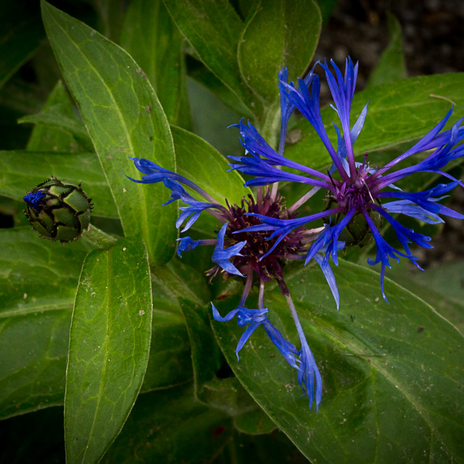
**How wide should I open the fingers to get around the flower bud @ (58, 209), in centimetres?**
1.5 centimetres.

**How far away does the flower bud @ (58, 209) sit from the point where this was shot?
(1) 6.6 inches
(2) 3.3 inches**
1

